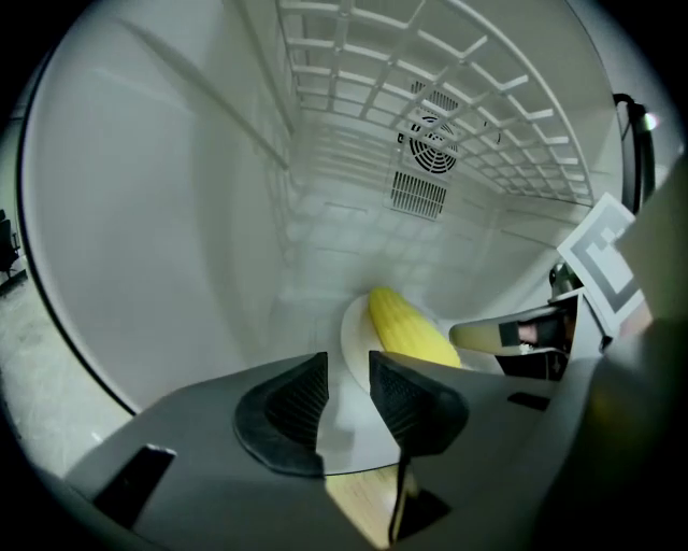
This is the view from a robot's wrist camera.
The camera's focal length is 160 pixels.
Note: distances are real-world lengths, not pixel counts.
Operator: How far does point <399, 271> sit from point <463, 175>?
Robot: It comes to 18.7 centimeters.
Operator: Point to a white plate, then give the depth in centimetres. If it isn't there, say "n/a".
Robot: <355, 324>, 19.7 centimeters
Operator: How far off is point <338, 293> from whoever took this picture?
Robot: 24.6 centimeters or so.
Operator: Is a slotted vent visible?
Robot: yes
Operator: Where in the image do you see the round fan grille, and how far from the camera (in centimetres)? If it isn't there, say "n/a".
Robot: <430, 145>, 16.2 centimeters
